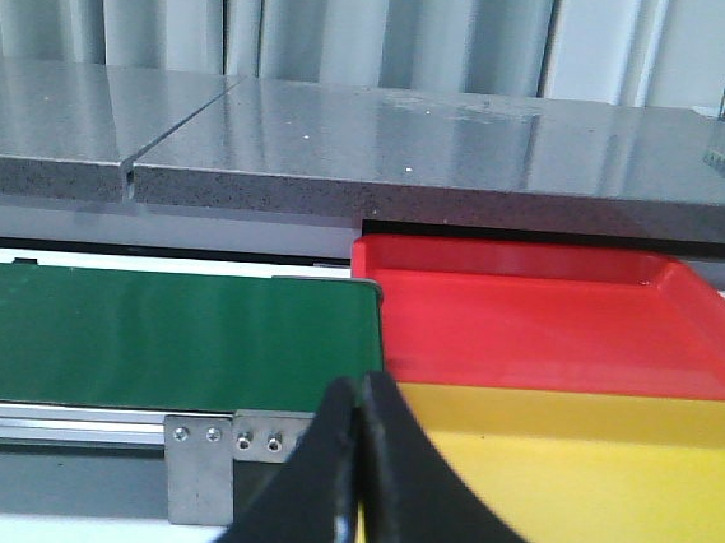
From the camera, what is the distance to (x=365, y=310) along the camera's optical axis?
0.41 metres

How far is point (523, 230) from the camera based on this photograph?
0.62m

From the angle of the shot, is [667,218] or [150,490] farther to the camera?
[667,218]

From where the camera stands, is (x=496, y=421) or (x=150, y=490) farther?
(x=496, y=421)

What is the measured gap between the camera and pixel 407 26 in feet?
3.84

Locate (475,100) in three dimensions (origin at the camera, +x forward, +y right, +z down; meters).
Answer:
(1.070, 0.194, -0.294)

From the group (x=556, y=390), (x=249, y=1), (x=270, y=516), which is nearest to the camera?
(x=270, y=516)

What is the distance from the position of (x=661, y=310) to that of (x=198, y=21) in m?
0.93

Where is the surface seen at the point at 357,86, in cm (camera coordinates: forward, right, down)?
(115.3, -0.9, -34.3)

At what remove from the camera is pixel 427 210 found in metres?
0.60

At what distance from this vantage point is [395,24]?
116.4 centimetres

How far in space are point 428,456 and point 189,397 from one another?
0.828 ft

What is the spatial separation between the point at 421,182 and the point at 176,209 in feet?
0.78

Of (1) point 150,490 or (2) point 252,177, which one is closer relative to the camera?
(1) point 150,490

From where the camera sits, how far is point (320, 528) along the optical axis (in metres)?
0.07

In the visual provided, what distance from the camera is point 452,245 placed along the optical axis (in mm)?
617

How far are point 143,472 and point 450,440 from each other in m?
0.18

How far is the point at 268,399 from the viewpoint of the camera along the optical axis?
1.044 feet

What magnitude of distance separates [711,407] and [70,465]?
1.281 feet

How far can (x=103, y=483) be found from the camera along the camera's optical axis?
0.35 m

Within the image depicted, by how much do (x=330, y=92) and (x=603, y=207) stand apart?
586 millimetres

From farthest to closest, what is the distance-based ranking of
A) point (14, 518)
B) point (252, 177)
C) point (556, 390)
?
point (252, 177)
point (556, 390)
point (14, 518)

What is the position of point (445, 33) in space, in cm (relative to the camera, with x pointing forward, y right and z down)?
(115.6, 15.3, -44.0)
